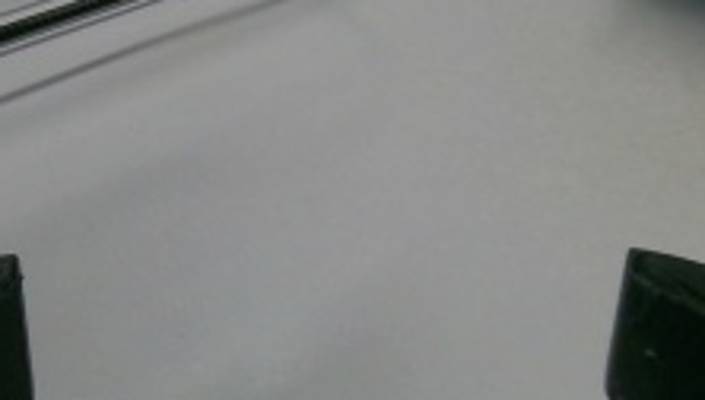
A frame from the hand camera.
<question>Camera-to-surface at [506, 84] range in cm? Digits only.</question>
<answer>23.7</answer>
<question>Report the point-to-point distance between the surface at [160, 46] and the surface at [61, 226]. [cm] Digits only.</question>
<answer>7.9</answer>
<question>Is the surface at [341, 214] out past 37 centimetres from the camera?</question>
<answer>No.</answer>
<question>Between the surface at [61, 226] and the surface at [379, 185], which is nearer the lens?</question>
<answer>surface at [61, 226]</answer>
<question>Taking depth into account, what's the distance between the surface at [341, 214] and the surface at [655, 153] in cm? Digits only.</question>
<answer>10.4</answer>
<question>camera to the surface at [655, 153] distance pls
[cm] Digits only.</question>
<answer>22.7</answer>
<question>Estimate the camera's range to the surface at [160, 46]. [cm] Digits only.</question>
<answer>22.0</answer>
